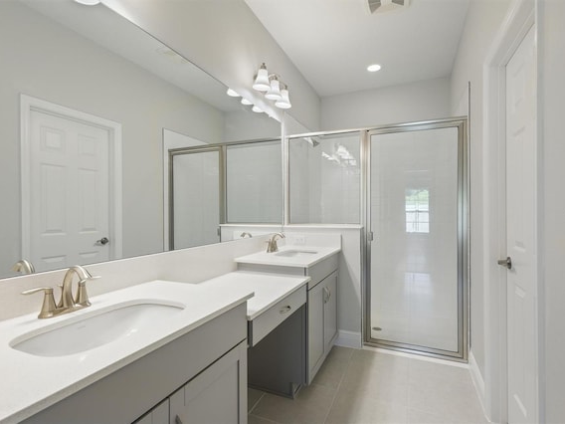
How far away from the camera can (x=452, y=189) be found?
2411mm

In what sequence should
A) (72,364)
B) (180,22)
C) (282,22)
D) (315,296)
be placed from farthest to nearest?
(282,22), (315,296), (180,22), (72,364)

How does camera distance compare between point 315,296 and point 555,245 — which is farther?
point 315,296

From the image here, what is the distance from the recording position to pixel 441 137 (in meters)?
2.44

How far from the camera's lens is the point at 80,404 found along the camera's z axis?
603mm

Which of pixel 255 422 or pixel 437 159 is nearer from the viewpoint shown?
pixel 255 422

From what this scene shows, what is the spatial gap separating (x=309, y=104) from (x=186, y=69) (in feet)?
7.17

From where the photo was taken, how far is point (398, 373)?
2.13 meters

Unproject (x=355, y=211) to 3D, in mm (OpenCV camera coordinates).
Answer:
(688, -4, 2769)

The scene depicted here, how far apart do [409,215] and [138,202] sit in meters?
2.15

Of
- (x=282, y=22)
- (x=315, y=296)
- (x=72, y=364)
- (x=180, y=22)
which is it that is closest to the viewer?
(x=72, y=364)

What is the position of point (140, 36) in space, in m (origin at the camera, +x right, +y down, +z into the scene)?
(-0.64, -0.80, 1.34)

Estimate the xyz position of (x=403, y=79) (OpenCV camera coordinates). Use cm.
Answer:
(140, -154, 341)

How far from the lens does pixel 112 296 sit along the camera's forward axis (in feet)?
3.70

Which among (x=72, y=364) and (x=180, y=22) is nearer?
(x=72, y=364)

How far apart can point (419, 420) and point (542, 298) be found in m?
1.12

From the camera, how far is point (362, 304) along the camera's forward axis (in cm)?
257

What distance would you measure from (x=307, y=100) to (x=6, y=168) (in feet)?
10.1

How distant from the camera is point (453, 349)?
2356 millimetres

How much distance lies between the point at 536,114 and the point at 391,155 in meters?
1.66

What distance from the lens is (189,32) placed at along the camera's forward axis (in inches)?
65.2

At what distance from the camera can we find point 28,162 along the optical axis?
934mm

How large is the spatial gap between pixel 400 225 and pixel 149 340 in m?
2.32
